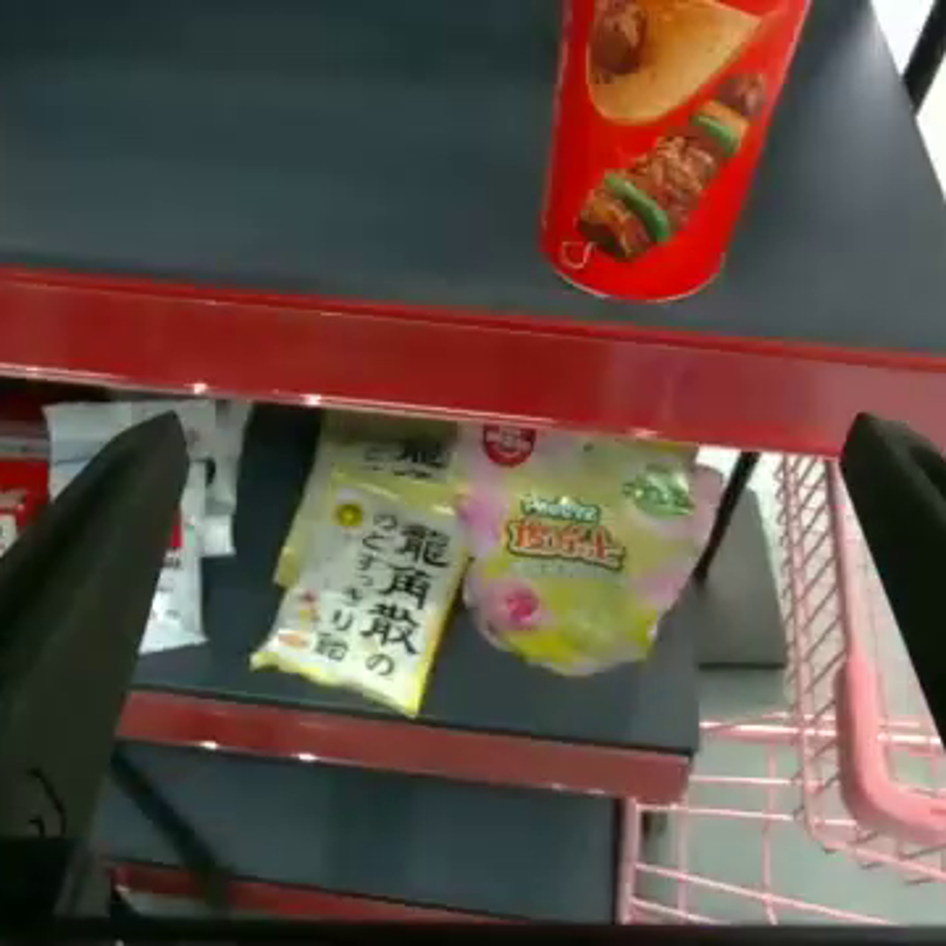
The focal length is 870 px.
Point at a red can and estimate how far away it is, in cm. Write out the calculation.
Pixel: (674, 132)
Opposite edges: (556, 132), (757, 155)
Size in pixels = sqrt((757 - 556)^2 + (155 - 132)^2) = 202 px
Actual size ≈ 5.9 cm
Distance = focal length * actual size / size in pixels = 870 * 5.9 / 202 = 25.4 cm
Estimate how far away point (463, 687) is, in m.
0.64
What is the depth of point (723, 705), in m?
1.14
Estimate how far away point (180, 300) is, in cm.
30.1
